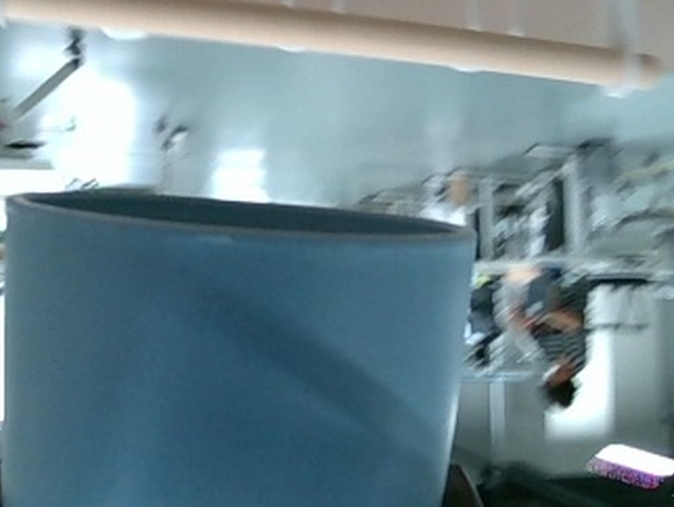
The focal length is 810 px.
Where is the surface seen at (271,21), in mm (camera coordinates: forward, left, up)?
(255, 21, 75)

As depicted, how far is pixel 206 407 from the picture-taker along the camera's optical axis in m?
0.103

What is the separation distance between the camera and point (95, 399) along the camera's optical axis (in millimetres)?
106

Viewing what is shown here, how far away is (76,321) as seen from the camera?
0.344 ft

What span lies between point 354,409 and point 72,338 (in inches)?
1.50

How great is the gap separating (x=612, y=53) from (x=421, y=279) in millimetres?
222

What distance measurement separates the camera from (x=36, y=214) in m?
0.108

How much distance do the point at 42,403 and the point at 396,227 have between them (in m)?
0.070

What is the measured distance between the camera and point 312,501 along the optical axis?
11.0cm

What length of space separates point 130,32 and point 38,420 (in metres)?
0.163

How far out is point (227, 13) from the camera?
250 millimetres

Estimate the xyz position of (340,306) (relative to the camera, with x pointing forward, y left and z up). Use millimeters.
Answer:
(104, 0, -7)

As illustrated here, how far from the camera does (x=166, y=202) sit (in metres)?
0.147

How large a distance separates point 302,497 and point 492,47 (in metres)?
0.210

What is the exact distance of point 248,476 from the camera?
10.7cm

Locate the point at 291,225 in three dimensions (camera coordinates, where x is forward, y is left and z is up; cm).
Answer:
(16.0, 0.9, 0.6)

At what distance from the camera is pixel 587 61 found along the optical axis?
29.6 cm

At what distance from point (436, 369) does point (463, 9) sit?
0.638 meters
